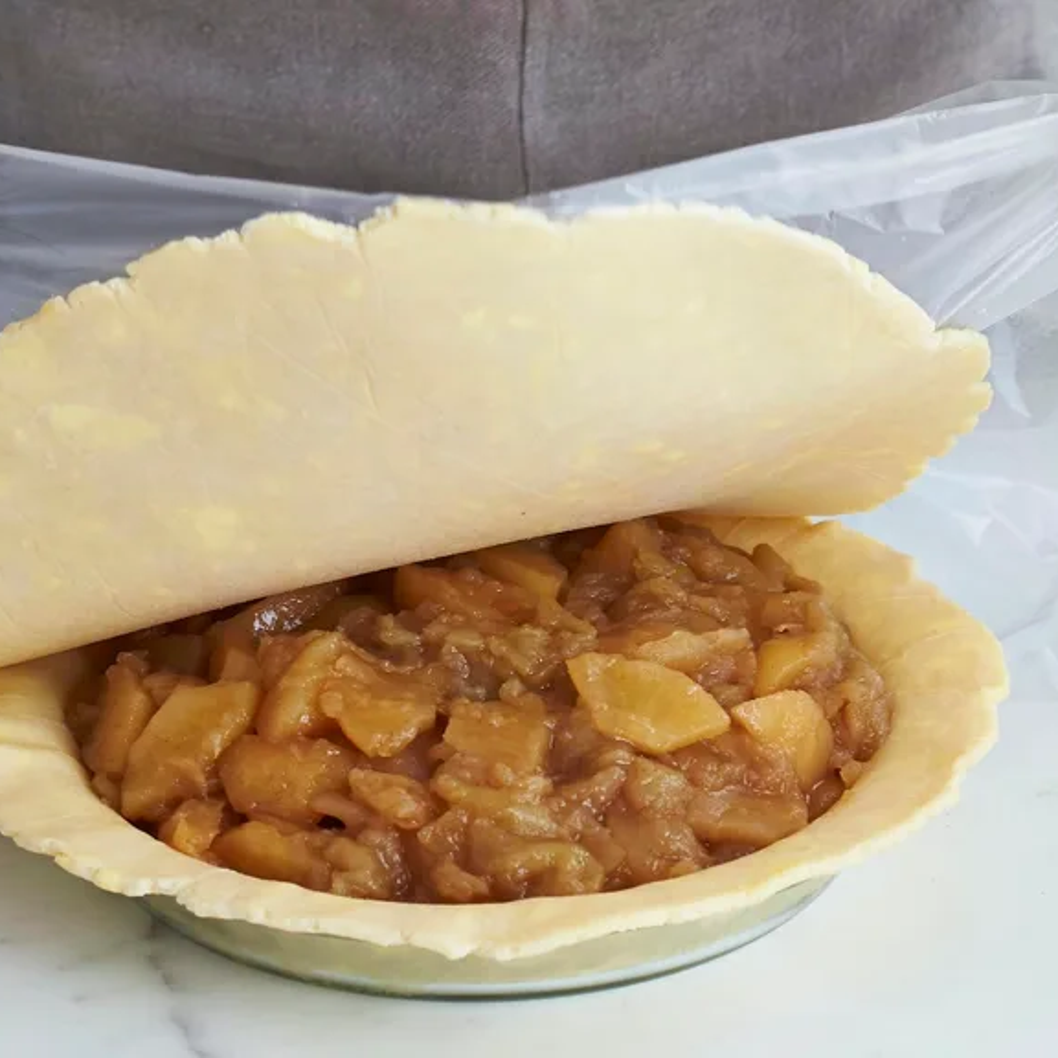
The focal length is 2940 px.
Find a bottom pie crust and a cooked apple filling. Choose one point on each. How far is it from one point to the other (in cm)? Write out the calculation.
Bottom pie crust: at (849, 832), depth ≈ 75.6 cm
Cooked apple filling: at (493, 719), depth ≈ 79.0 cm
Difference in the image plane ≈ 9.5 cm
Depth difference = 79.0 − 75.6 = 3.4 cm
Total distance = √(difference in the image plane² + depth difference²) = √(9.5² + 3.4²) = 10.1 cm
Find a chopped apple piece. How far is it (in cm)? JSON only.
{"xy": [647, 702], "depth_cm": 79.1}
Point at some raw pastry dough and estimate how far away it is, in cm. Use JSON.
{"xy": [395, 412], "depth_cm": 73.0}
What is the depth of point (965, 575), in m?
1.001
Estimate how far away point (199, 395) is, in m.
0.724
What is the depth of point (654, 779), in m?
0.779
